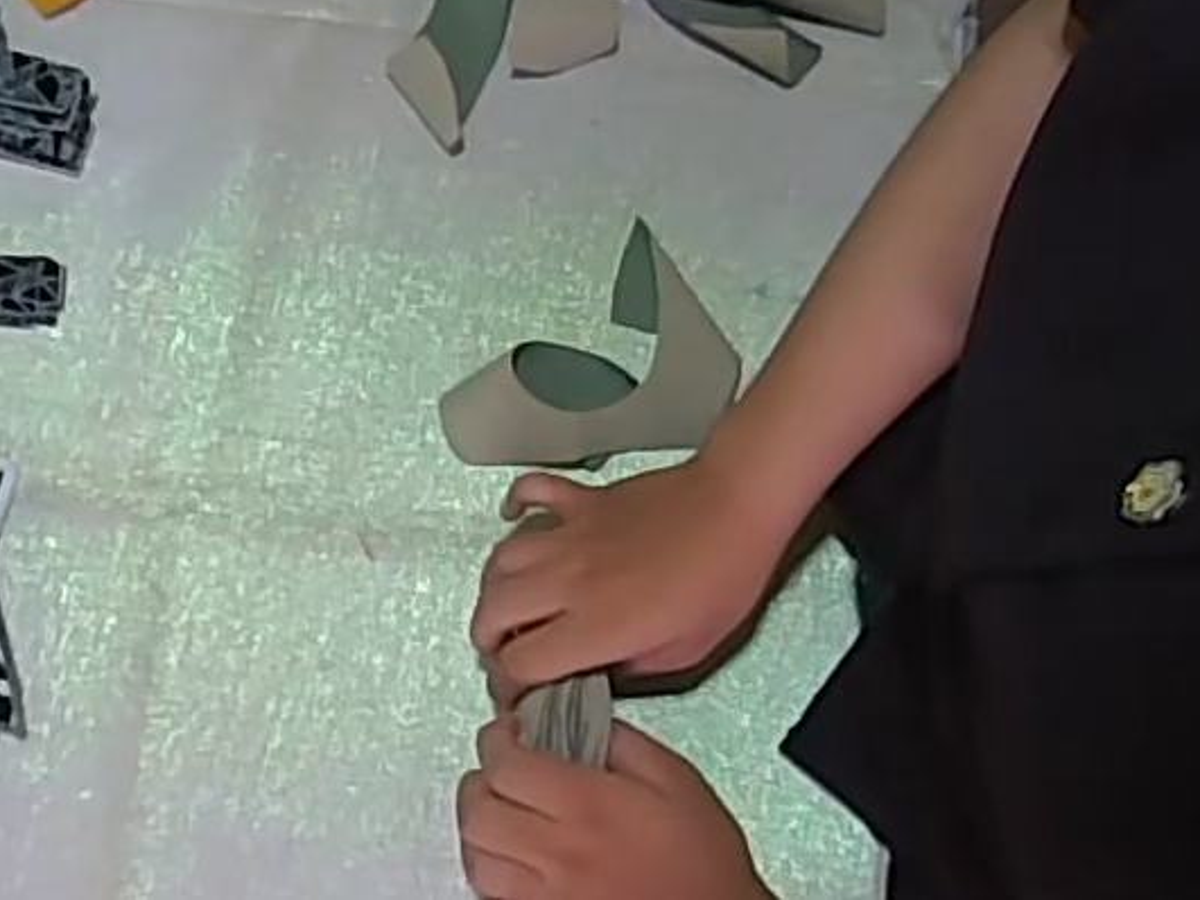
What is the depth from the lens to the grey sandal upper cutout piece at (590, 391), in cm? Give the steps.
Edge pixels: (461, 461), (677, 266)
Real span parallel to the image plane: about 13.2 cm
Span in pixels = sqrt((677 - 461)^2 + (461 - 266)^2) = 291 px
Focal length: about 1320 px
Depth = focal length * real span / span in pixels = 1320 * 13.2 / 291 = 59.9 cm
